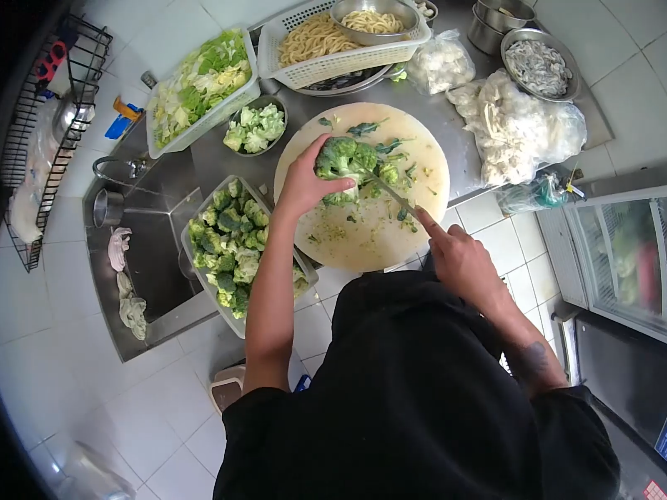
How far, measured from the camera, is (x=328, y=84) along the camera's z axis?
0.54 metres

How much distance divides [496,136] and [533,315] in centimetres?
133.6

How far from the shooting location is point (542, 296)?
119.5cm

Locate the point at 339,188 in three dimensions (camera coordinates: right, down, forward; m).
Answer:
(0.008, -0.098, 0.406)

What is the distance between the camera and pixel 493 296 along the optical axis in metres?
0.28

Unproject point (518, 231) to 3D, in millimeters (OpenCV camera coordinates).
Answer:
(1075, -118, 1229)

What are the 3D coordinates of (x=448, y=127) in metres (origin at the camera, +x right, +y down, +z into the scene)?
(0.282, -0.319, 0.556)

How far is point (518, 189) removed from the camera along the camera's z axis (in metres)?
0.79

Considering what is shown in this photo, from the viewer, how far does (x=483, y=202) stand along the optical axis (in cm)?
124.5

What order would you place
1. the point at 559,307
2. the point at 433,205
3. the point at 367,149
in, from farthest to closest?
the point at 559,307 > the point at 433,205 > the point at 367,149

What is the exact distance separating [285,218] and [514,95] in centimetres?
56.3

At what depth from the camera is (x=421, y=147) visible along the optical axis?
477mm

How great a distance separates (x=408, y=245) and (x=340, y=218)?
145 mm

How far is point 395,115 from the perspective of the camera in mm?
485

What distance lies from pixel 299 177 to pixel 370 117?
0.806 ft

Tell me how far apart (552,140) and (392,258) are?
52.8cm

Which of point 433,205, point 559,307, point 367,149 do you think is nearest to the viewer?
point 367,149

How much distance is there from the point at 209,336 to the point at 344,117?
4.011 feet

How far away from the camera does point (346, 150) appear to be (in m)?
0.40

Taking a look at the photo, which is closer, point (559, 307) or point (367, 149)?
point (367, 149)

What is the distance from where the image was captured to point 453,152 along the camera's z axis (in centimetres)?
55.8

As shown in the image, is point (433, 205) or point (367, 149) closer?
point (367, 149)
